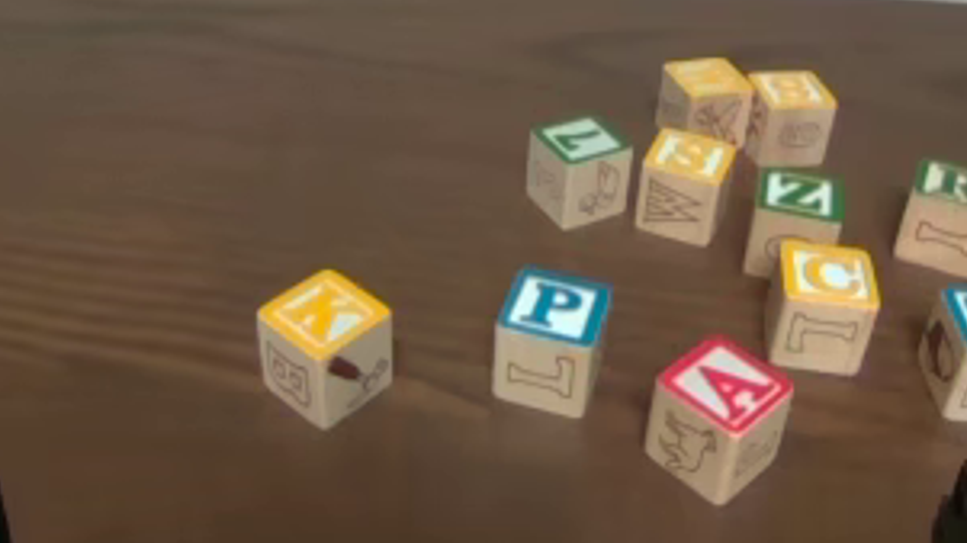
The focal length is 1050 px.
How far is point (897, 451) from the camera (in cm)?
31.6
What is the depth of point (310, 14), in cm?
56.6
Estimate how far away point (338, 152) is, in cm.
45.0
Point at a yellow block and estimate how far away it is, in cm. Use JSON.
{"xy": [326, 310], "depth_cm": 31.7}
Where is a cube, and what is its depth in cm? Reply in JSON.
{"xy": [721, 393], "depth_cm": 29.3}
